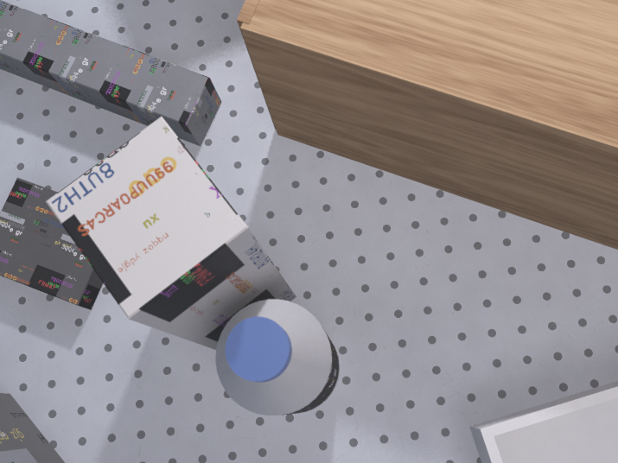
In camera coordinates, the surface at (238, 101) has a depth of 558 mm.
From the viewpoint of this photo, the bottle located at (277, 355) is 334 mm away.
Of the surface at (464, 163) and the box located at (167, 238), the one sitting further away is the surface at (464, 163).
The surface at (167, 90) and the box located at (167, 238) sit about 228 mm from each other.
The surface at (17, 160) sits 562 mm from the camera.
The real-world distance between the bottle located at (277, 355) and the surface at (17, 160) is approximately 331 mm.
The surface at (606, 232) appears at a camera distance of 483 mm.
